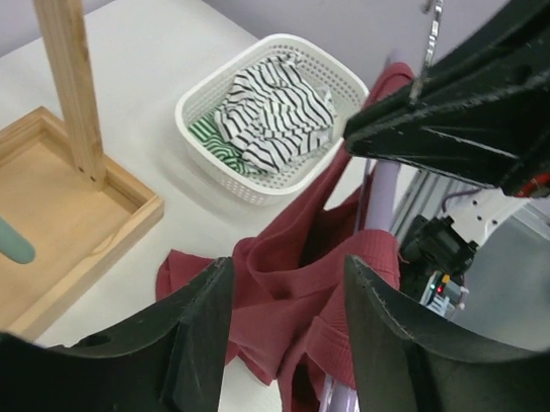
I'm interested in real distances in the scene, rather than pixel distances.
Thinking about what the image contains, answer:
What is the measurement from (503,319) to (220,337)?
718 millimetres

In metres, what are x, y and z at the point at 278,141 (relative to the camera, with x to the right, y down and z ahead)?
(0.006, -0.115, 0.708)

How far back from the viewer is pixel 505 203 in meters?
0.499

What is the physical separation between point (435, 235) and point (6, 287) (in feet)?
1.906

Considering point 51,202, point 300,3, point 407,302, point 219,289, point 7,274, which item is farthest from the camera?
point 300,3

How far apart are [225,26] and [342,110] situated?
32.3 cm

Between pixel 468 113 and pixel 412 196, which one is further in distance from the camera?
pixel 412 196

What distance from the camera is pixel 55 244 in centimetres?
54.7

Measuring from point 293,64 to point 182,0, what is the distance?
314 millimetres

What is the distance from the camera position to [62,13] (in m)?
0.355

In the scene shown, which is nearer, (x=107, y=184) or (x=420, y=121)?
(x=420, y=121)

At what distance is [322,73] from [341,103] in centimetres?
7.1

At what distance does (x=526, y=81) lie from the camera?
14.9 cm

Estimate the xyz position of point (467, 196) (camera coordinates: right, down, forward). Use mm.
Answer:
(281, -13, 570)

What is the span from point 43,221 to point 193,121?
0.886 ft

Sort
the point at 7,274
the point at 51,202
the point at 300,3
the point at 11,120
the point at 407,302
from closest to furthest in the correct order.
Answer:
the point at 407,302 → the point at 7,274 → the point at 51,202 → the point at 11,120 → the point at 300,3

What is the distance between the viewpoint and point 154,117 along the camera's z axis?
70.2 centimetres

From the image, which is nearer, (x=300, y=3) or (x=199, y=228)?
(x=199, y=228)

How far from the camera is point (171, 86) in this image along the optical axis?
0.746 m

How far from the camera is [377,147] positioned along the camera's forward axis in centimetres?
19.5

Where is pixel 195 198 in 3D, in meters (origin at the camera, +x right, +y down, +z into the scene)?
(-0.128, -0.011, 0.644)

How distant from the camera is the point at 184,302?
0.319ft

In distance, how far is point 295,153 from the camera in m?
0.708
